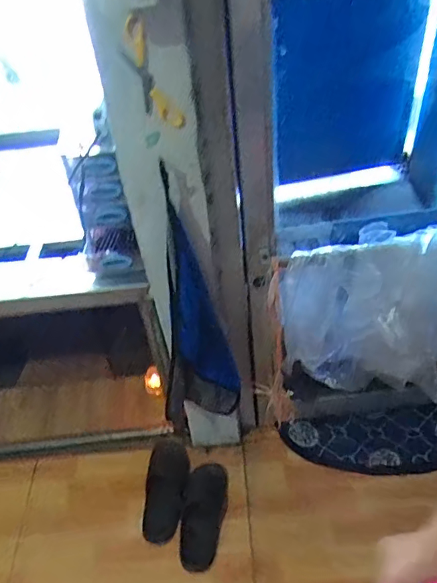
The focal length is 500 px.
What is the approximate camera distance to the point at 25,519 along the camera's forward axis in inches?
53.62

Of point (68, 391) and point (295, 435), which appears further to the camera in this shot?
point (68, 391)

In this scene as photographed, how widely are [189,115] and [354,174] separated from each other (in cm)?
215.5

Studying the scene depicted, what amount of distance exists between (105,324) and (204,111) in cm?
117.3

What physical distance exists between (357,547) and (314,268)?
81.2 cm

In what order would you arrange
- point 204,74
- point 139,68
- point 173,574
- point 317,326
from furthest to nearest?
point 173,574, point 317,326, point 204,74, point 139,68

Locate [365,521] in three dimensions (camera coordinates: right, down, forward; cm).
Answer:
(40.5, 63.4, 136.5)

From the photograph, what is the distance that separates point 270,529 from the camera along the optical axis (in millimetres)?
1371

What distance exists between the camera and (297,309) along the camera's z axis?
1.08 meters

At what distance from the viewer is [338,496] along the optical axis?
1.41m

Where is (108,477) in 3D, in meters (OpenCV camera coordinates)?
(-0.330, 0.556, 1.491)

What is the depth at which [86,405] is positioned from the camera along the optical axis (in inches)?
69.20

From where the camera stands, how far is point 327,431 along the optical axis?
1.52 meters

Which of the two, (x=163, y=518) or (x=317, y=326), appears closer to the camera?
(x=317, y=326)

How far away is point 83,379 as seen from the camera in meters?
1.93

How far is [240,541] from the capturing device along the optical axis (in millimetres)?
1335

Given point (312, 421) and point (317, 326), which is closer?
point (317, 326)

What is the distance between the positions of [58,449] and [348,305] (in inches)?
44.45

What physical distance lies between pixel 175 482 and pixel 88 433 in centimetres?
40.7

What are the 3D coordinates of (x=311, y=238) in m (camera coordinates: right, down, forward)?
(0.211, -0.120, 1.129)

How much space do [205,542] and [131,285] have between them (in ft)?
2.42

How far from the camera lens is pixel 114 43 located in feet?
2.18

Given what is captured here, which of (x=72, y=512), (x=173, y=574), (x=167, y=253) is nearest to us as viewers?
(x=167, y=253)
